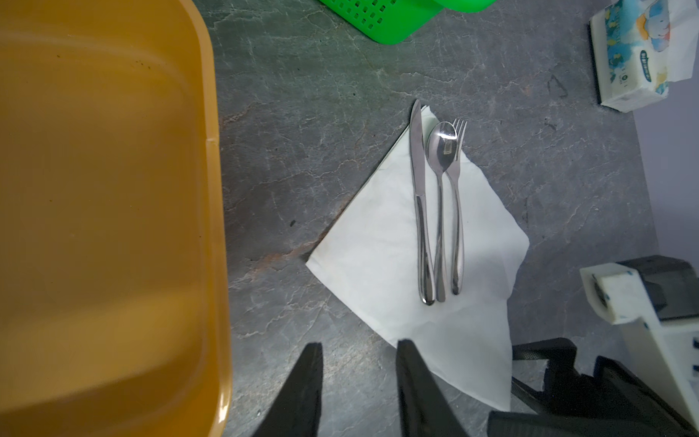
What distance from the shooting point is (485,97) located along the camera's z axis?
0.303 m

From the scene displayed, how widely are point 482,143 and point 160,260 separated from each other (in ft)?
1.052

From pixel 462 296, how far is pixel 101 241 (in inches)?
11.32

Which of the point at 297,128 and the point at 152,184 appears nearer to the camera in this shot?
the point at 152,184

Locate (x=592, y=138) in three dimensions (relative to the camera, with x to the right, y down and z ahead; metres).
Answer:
(0.380, -0.117, 0.391)

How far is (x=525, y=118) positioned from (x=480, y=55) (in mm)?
97

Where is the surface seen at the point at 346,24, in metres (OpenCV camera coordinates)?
(-0.003, -0.171, 0.238)

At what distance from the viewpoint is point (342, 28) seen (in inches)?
9.27

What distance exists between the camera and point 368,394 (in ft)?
0.711

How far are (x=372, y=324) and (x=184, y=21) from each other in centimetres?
22.6

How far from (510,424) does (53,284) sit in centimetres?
27.5

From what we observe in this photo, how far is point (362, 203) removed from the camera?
226mm

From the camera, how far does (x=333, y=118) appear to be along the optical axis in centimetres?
22.5

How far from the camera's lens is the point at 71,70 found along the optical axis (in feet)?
0.516

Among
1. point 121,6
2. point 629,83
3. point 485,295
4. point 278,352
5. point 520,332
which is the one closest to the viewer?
point 121,6

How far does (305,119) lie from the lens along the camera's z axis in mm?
215

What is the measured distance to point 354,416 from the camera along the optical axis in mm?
211

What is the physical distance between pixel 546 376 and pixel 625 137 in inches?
17.83

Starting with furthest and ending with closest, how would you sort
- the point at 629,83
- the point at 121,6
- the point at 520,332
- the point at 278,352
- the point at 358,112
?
the point at 629,83 → the point at 520,332 → the point at 358,112 → the point at 278,352 → the point at 121,6

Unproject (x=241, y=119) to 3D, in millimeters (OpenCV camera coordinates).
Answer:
(-82, -70, 195)

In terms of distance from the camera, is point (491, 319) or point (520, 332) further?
point (520, 332)

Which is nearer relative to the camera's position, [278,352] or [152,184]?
[152,184]

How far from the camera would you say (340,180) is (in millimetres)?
222
